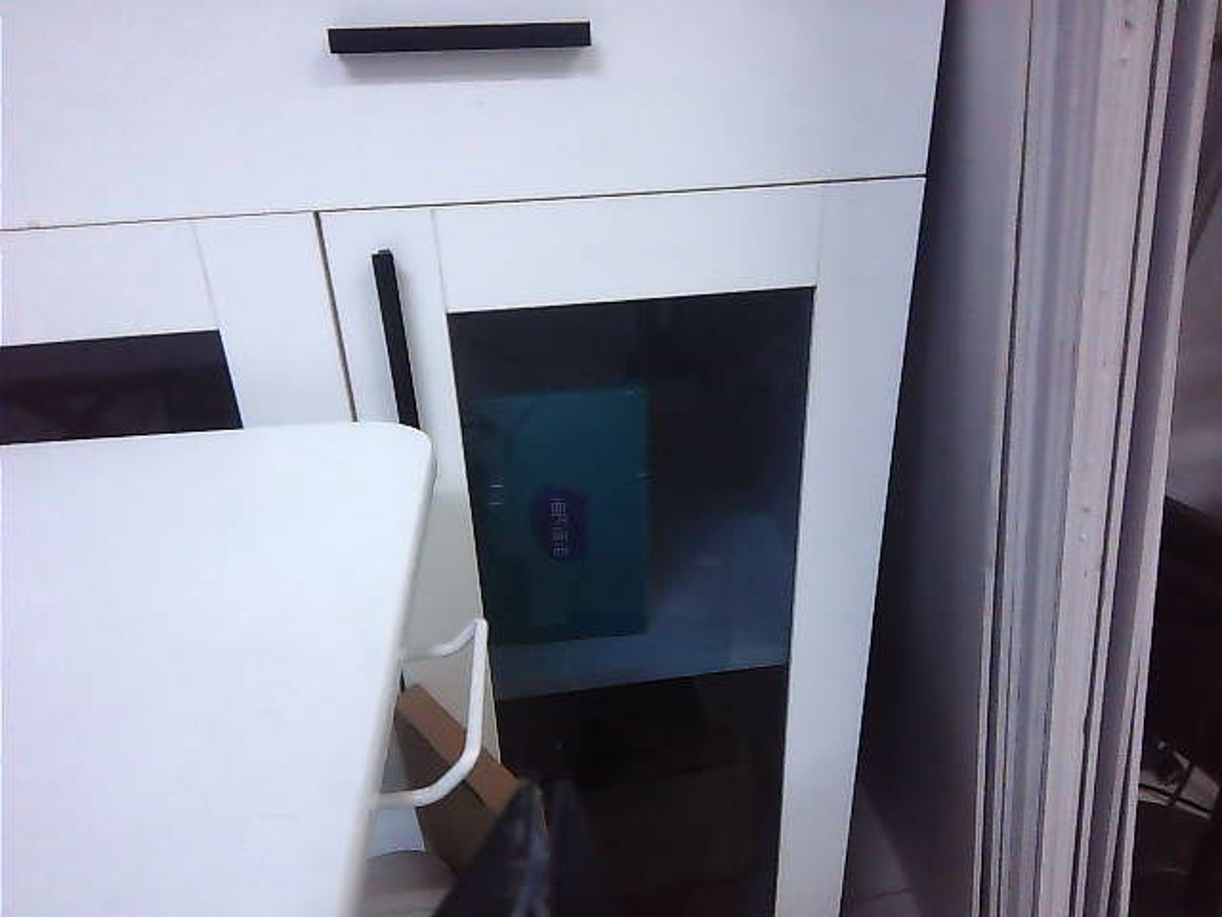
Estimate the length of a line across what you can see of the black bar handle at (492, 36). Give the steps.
Actual size ~ 14.8 cm
Opposite edges: (329, 41), (590, 34)
Size in the image = sqrt((590 - 329)**2 + (41 - 34)**2) = 261 px
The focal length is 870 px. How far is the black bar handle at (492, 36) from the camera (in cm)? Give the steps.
Distance from the camera = focal length * actual size / size in the image = 870 * 14.8 / 261 = 49.3 cm
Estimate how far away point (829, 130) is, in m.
0.565
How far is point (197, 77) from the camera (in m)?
0.498
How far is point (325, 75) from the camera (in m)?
0.508
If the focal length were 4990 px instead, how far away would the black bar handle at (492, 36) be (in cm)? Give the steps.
Distance from the camera = focal length * actual size / size in the image = 4990 * 14.8 / 261 = 283.0 cm
